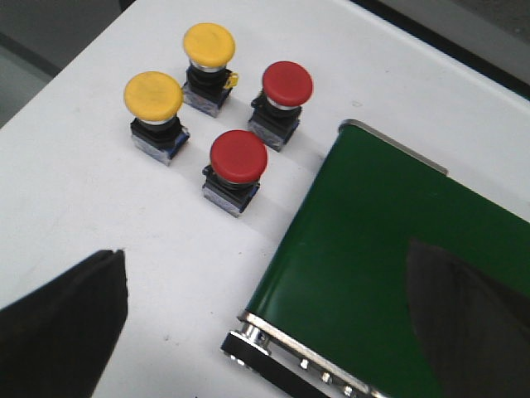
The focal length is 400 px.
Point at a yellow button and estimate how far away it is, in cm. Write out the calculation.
Pixel: (151, 94)
Opposite edges: (124, 96), (182, 96)
Span in pixels = 182 − 124 = 58 px
True span ≈ 3.7 cm
Depth = focal length × true span / span in pixels = 400 × 3.7 / 58 = 25.5 cm
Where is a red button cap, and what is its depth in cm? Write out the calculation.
Pixel: (238, 153)
Opposite edges: (210, 156), (267, 156)
Span in pixels = 267 − 210 = 57 px
True span ≈ 3.6 cm
Depth = focal length × true span / span in pixels = 400 × 3.6 / 57 = 25.3 cm
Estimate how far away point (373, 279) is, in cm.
25.4
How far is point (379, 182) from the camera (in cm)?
28.1
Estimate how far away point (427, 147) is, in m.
0.381
